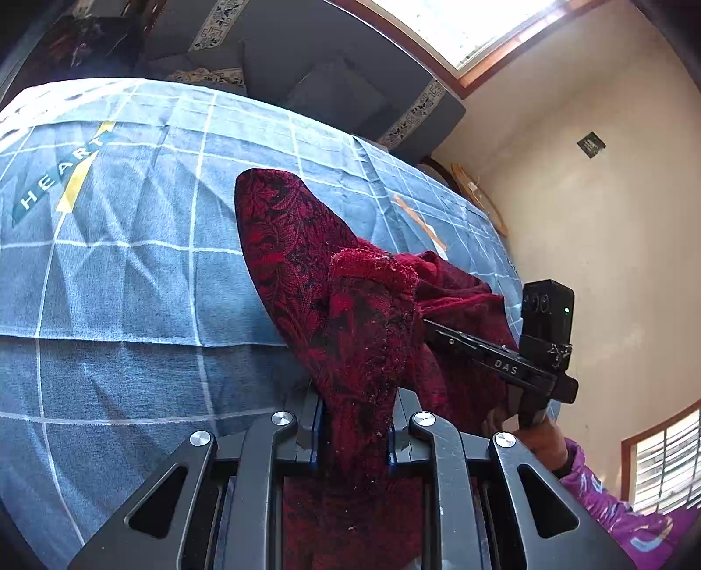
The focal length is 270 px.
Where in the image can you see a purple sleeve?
(614, 508)

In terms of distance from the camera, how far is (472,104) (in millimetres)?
1227

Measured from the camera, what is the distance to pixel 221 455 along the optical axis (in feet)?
0.20

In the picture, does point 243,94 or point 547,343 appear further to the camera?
point 243,94

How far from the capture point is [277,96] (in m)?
0.84

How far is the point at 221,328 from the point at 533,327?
27.3 cm

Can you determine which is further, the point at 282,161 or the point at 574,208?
the point at 574,208

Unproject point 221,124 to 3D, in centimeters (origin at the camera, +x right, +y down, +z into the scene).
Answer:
(-16.1, -21.3, 25.5)

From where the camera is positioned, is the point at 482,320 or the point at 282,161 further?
the point at 482,320

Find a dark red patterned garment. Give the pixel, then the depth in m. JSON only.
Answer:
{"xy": [306, 267], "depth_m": 0.115}

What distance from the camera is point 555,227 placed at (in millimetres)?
1352

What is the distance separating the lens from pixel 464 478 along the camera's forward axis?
0.168ft

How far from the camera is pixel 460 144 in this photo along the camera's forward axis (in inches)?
59.84

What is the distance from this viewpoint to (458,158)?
5.380 ft

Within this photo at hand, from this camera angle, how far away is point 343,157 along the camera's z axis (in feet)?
1.25

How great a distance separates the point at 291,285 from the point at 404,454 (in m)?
0.08

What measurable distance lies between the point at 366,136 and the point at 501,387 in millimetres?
1253

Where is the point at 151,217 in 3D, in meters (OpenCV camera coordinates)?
(-0.158, -0.063, 0.164)

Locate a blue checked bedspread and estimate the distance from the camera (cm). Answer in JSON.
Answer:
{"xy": [131, 262], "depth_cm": 14.2}

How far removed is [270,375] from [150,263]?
12.0cm
